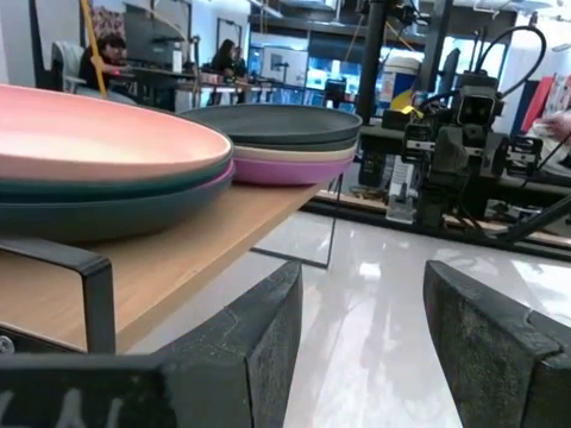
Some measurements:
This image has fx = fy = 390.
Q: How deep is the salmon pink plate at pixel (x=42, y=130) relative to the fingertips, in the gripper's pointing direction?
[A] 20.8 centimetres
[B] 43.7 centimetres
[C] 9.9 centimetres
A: [A] 20.8 centimetres
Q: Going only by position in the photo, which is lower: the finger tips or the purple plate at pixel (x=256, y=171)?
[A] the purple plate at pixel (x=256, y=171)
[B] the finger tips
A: [B] the finger tips
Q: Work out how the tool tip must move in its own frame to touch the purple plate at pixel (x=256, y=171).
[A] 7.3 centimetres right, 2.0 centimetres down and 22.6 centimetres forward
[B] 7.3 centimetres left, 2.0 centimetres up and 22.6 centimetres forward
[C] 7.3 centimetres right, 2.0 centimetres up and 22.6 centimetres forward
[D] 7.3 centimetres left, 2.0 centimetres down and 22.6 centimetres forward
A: [D] 7.3 centimetres left, 2.0 centimetres down and 22.6 centimetres forward
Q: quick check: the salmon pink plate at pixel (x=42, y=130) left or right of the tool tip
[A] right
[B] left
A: [B] left
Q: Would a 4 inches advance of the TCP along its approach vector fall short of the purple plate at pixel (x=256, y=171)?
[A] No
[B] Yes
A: [B] Yes
